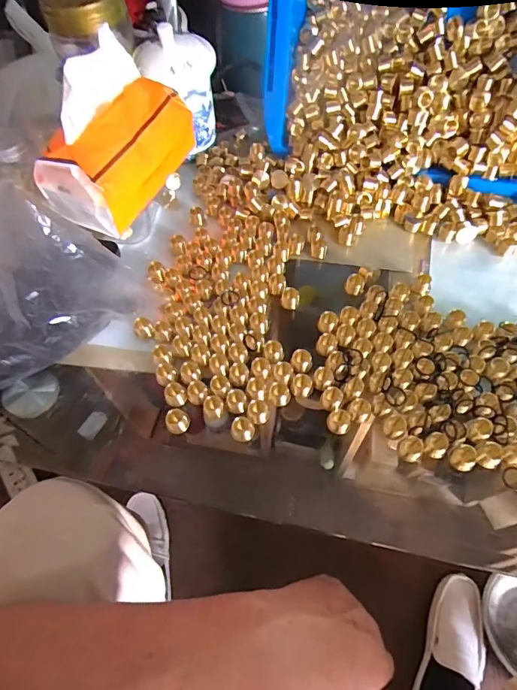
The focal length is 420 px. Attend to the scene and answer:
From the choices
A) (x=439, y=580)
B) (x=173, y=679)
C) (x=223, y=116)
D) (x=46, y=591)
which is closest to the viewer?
(x=173, y=679)

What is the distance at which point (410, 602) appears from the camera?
2.332 feet

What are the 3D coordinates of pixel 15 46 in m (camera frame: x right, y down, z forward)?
(-0.599, -0.734, 1.046)

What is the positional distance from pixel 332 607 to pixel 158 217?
447mm

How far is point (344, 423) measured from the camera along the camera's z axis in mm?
386

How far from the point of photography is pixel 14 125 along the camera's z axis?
91.2 centimetres

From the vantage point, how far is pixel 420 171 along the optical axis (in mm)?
511

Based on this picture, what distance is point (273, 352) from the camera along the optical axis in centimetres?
42.4

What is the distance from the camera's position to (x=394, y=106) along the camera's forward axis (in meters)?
0.506

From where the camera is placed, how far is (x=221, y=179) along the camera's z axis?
54.4 centimetres

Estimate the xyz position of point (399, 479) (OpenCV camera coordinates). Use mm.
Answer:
(275, 262, 830)

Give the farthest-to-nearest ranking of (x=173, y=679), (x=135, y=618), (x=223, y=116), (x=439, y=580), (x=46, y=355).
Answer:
(x=439, y=580) > (x=223, y=116) > (x=46, y=355) > (x=135, y=618) > (x=173, y=679)

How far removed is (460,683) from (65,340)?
0.725m

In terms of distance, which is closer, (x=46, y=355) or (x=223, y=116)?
(x=46, y=355)

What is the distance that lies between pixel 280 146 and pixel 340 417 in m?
0.361

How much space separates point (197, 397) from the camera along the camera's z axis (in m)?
0.410

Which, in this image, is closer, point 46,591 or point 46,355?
point 46,591

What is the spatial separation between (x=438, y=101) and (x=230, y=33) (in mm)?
1095

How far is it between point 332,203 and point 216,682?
1.509 feet

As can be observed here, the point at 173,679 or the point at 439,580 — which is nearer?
the point at 173,679

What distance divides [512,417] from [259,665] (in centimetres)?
28.3

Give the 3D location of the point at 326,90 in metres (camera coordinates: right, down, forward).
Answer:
(0.082, -0.308, 0.514)

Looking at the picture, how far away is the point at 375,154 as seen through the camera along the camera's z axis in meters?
0.512
